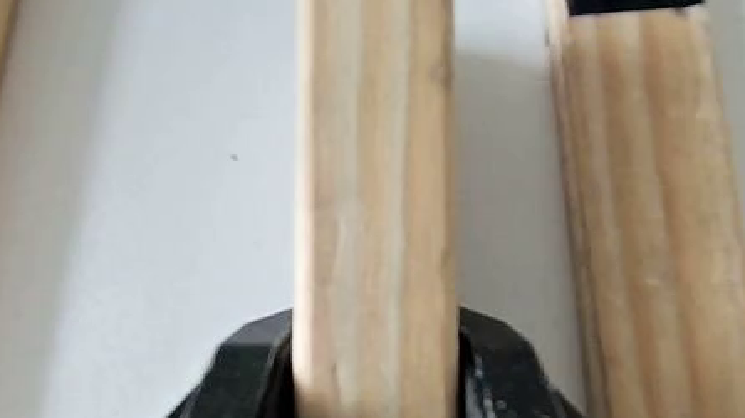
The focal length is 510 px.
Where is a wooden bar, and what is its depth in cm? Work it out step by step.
Position in the image: (376, 262)
Opposite edges: (297, 269), (453, 269)
Size in pixels = 453 - 297 = 156 px
Physical size ≈ 2.1 cm
Depth = focal length · physical size / size in pixels = 510 · 2.1 / 156 = 6.9 cm
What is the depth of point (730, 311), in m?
0.10
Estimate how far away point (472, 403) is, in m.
0.07
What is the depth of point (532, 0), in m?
0.11
